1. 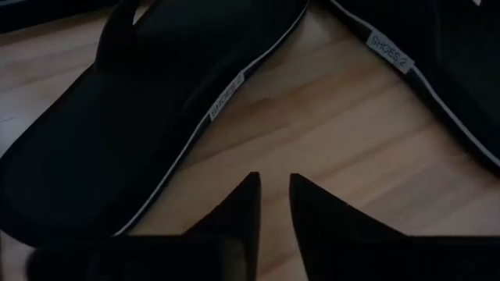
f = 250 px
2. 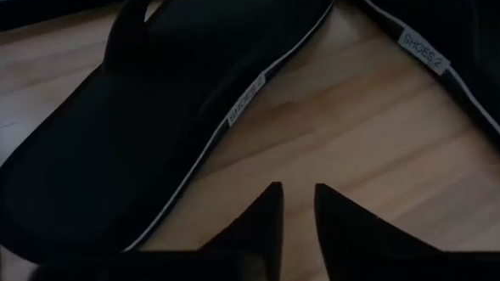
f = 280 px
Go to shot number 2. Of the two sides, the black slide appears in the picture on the right.
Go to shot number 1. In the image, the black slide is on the right.
